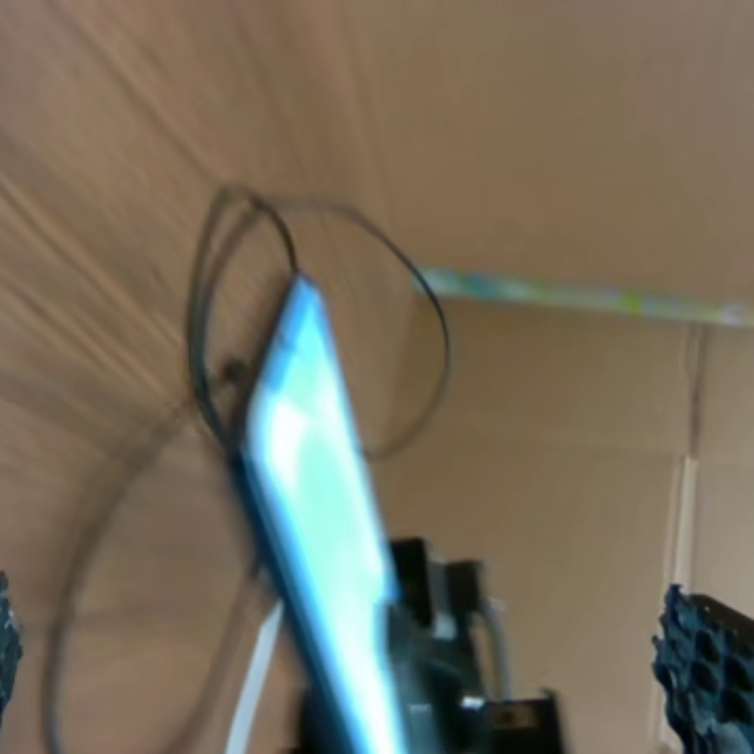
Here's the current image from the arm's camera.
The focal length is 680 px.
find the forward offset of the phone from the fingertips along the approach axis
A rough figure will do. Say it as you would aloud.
Two inches
